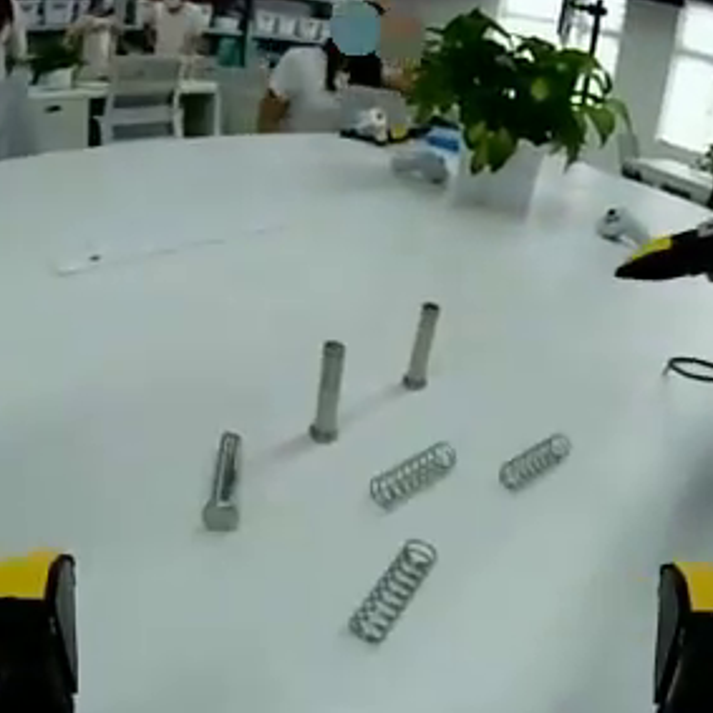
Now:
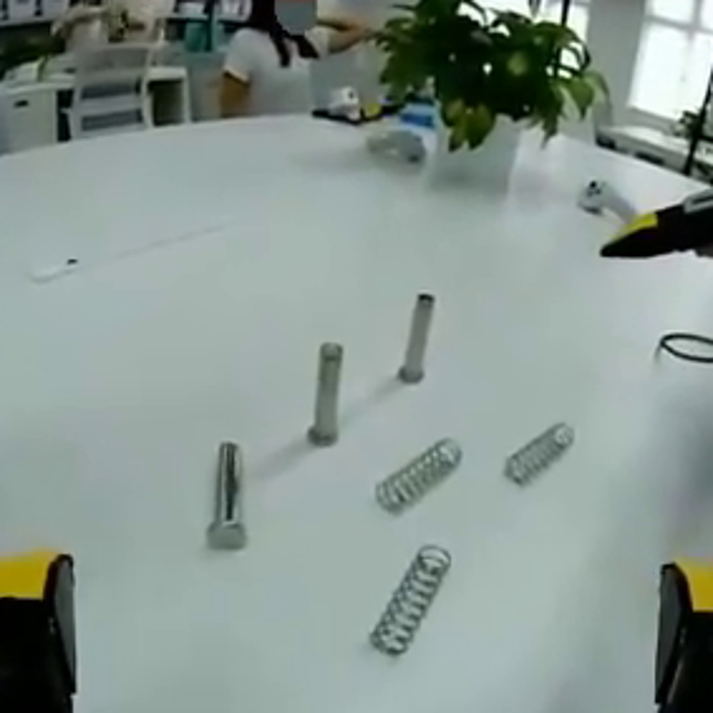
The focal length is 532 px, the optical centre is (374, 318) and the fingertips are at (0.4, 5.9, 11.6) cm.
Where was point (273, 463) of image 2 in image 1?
[273, 455]
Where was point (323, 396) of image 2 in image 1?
[325, 394]
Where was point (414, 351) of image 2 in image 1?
[418, 358]
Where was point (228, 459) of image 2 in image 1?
[229, 449]
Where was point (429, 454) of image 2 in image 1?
[424, 455]
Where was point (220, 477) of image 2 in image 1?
[219, 464]
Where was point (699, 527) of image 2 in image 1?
[692, 539]
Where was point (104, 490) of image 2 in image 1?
[108, 472]
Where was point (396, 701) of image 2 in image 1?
[379, 692]
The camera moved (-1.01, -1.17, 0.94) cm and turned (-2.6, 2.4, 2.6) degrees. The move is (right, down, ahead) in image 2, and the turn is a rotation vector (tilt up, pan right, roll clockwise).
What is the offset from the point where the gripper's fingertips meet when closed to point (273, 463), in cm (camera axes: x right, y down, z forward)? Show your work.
Same point in image 1: (273, 455)
Lens distortion: small
Corrected for the turn = (273, 455) rotated by (2.6, -2.4, -2.6) degrees = (257, 436)
Shift in y = 436 - 463 = -27 px
Pixels from centre = 436 - 318 = 118 px
Depth = (focal length · move down - pixels from centre · move ahead) / shift = (532 · (-1.17) - 118 · 0.94) / (-27) = (-622.44 - 110.92) / (-27) = -733.36 / (-27) = 27.2 cm
Right of the camera ≈ -5.3 cm
Down from the camera ≈ 7.6 cm
Offset = (right, down, depth) - fingertips = (-5.3, 7.6, 27.2) - (0.4, 5.9, 11.6) = (-5.7, 1.7, 15.6) cm
Between the fingers? no
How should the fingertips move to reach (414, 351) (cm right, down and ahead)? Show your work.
Same point in image 1: (418, 358)
Lens distortion: small
Corrected for the turn = (418, 358) rotated by (2.6, -2.4, -2.6) degrees = (397, 332)
Shift in y = 332 - 351 = -19 px
Pixels from centre = 332 - 318 = 14 px
Depth = (focal length · move down - pixels from centre · move ahead) / shift = (532 · (-1.17) - 14 · 0.94) / (-19) = (-622.44 - 13.16) / (-19) = -635.6 / (-19) = 33.5 cm
Right of the camera = (x - centre x) · depth / focal length = (414 - 374) · 33.5 / 532 = 2.5 cm
Down from the camera = (y - centre y) · depth / focal length = (351 - 318) · 33.5 / 532 = 2.1 cm
Offset = (right, down, depth) - fingertips = (2.5, 2.1, 33.5) - (0.4, 5.9, 11.6) = (2.1, -3.8, 21.9) cm
Between the fingers? no
